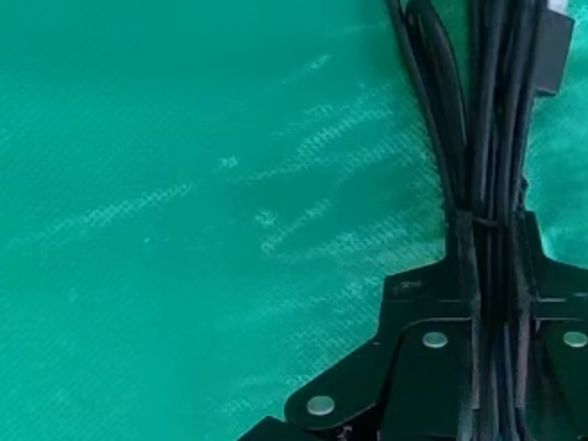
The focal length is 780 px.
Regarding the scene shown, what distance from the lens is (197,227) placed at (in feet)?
0.605

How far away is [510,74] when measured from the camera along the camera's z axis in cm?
15.3

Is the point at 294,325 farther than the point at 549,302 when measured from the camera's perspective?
Yes

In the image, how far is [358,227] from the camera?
0.603ft

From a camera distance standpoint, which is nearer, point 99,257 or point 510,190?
point 510,190

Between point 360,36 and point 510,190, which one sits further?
point 360,36

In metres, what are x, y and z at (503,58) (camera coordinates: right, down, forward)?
(0.042, -0.033, 0.154)

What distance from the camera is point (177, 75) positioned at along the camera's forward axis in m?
0.180

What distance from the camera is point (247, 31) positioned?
0.586ft

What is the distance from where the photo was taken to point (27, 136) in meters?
0.182

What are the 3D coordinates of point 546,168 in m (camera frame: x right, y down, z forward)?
(0.061, -0.013, 0.181)

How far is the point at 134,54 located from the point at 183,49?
0.034 ft

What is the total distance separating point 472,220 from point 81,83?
90mm

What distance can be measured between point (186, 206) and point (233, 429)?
0.054m

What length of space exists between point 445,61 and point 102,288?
0.302ft

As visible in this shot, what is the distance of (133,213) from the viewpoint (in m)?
0.184

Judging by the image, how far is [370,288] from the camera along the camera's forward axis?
18.5 centimetres

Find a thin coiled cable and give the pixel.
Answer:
[481, 33]
